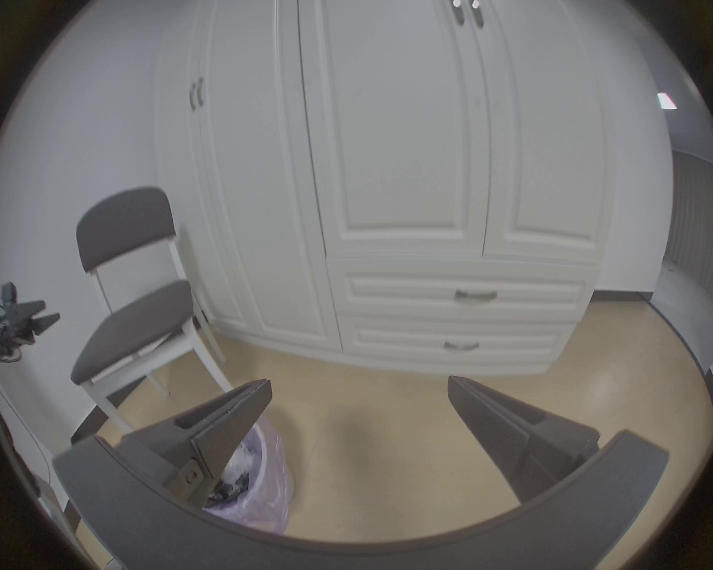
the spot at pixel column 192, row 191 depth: 52.9 cm.
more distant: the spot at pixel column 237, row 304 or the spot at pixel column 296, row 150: The spot at pixel column 237, row 304.
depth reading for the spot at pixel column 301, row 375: 69.7 cm.
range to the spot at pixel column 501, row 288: 41.8 cm.
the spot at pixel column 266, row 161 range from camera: 42.5 cm.
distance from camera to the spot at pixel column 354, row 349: 66.4 cm.
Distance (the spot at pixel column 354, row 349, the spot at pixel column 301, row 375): 24.6 cm.
